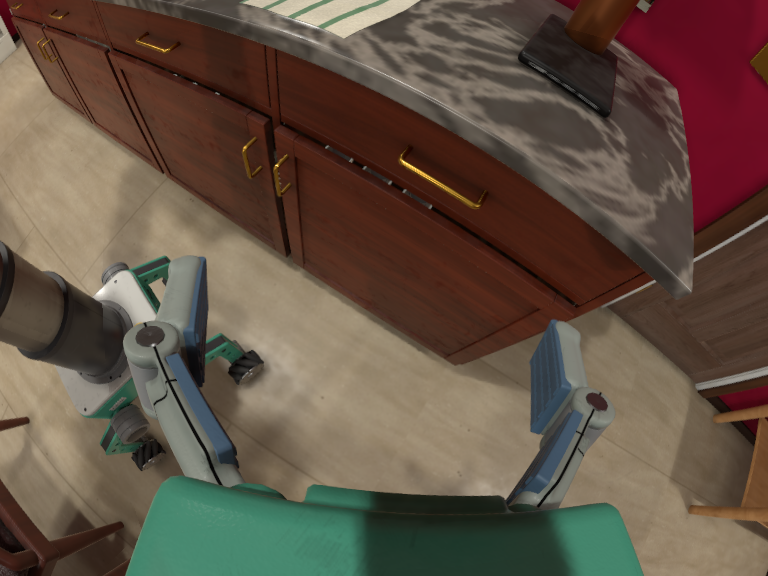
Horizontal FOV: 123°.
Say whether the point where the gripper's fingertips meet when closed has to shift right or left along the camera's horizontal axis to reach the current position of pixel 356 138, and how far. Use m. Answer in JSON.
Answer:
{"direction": "left", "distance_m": 0.041}

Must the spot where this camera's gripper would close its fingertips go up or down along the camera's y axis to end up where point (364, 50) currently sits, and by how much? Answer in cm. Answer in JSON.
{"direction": "up", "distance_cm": 28.2}

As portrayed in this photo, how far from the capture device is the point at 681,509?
1.088 m

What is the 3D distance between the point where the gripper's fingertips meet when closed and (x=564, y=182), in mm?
300

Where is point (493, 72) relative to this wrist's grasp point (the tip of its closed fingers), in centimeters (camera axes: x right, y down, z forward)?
(13.6, -27.6, 24.7)

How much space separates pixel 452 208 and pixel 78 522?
152.7cm

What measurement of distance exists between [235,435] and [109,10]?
1.212 m

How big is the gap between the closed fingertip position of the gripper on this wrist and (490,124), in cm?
29.7

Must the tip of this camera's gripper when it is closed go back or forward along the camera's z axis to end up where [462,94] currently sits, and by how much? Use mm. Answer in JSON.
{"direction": "forward", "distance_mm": 218}

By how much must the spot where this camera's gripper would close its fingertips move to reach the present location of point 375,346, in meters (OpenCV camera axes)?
(-0.027, 0.179, 1.024)

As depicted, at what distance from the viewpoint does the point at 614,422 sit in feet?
3.907

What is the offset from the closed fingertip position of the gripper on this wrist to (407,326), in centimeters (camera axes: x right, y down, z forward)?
(6.8, 10.0, 89.6)

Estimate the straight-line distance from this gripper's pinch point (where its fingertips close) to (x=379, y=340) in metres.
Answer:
1.046

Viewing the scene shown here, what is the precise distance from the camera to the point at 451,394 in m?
1.136

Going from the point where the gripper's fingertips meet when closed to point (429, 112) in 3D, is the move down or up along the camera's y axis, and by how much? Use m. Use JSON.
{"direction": "up", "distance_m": 0.198}

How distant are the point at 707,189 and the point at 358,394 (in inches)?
47.97

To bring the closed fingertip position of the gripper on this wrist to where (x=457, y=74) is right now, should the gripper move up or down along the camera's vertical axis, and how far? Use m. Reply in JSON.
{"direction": "up", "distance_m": 0.256}

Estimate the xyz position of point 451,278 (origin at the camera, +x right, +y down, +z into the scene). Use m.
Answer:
(0.128, -0.018, 0.670)

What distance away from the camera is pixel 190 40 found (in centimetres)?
47.0

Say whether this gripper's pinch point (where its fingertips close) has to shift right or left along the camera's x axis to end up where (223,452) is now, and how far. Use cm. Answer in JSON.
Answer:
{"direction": "left", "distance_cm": 2.9}
